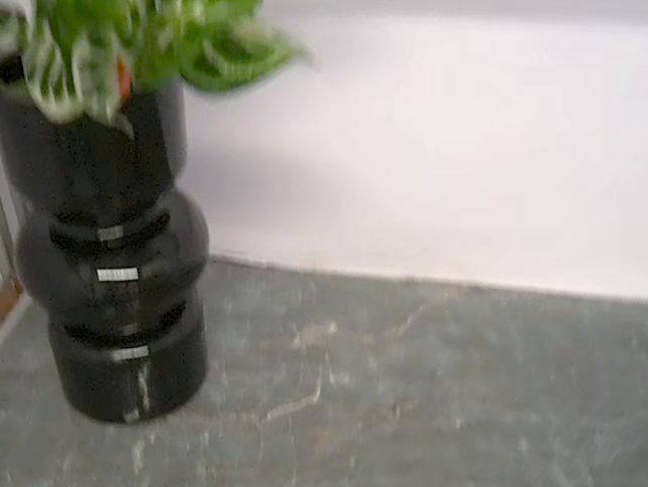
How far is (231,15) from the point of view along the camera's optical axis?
232 mm

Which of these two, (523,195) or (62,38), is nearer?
(62,38)

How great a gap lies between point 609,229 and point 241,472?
30.2 cm

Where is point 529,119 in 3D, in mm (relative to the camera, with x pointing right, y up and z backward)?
(127, 70, -467)

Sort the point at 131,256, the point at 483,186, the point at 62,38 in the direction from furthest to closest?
the point at 483,186, the point at 131,256, the point at 62,38

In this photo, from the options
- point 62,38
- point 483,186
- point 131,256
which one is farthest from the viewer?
point 483,186

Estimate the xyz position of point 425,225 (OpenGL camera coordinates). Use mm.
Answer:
(69, 8, -503)

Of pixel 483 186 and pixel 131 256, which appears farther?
pixel 483 186

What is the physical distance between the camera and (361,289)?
48.4 cm

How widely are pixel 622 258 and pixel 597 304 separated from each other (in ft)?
0.134

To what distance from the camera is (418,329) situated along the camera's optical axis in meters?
0.451

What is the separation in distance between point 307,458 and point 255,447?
0.097 feet

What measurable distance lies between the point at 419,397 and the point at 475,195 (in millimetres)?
153

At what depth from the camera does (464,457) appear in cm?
36.7

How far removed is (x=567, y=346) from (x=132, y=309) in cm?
27.8

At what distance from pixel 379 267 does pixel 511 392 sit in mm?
143

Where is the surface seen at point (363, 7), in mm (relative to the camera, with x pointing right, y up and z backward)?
(20, 131, -442)

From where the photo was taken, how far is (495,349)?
0.440 meters

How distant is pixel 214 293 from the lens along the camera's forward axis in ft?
1.555

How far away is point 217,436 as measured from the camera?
0.368 m

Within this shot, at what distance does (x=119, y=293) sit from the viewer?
1.009 ft

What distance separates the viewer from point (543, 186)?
485 mm
